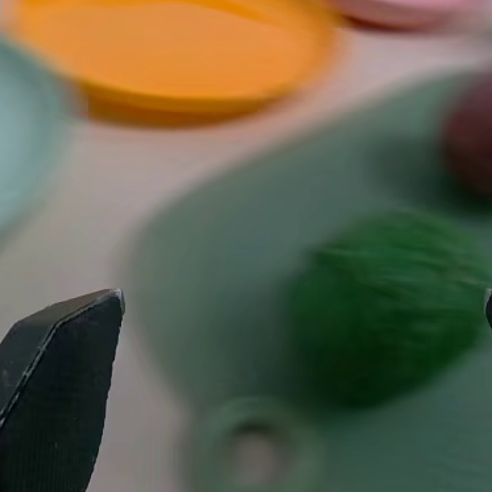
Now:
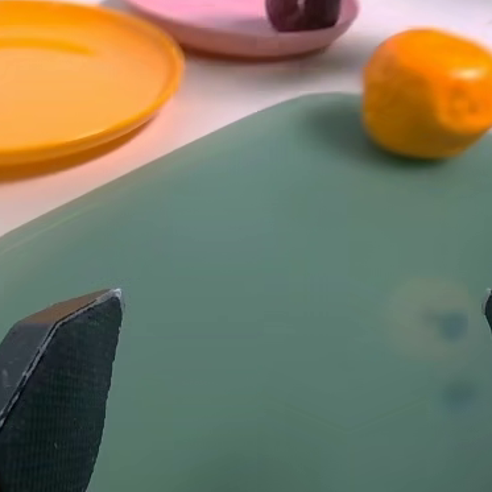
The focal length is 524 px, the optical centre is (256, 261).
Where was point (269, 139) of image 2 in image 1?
[426, 112]
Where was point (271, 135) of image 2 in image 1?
[427, 109]
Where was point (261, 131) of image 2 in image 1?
[418, 104]
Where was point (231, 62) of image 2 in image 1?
[378, 33]
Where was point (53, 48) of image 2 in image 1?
[217, 4]
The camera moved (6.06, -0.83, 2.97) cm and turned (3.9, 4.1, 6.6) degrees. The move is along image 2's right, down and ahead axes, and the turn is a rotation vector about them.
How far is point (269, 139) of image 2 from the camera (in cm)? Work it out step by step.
Same point in image 1: (426, 112)
Lens distortion: small
Without the rotation = (426, 112) rotated by (-3.9, -4.1, -6.6) degrees = (367, 137)
Shift in x = 367 − 269 = 98 px
Pixels from centre = 367 − 256 = 111 px
Depth = (focal length × move right − pixels from centre × move ahead) ÷ shift = (524 × 6.06 − 111 × 2.97) ÷ 98 = (3175.44 − 329.67) ÷ 98 = 2845.77 ÷ 98 = 29.0 cm
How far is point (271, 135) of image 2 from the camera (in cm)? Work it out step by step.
Same point in image 1: (427, 109)
Lens distortion: small
Without the rotation = (427, 109) rotated by (-3.9, -4.1, -6.6) degrees = (368, 134)
Shift in x = 368 − 271 = 97 px
Pixels from centre = 368 − 256 = 112 px
Depth = (focal length × move right − pixels from centre × move ahead) ÷ shift = (524 × 6.06 − 112 × 2.97) ÷ 97 = (3175.44 − 332.64) ÷ 97 = 2842.8 ÷ 97 = 29.3 cm
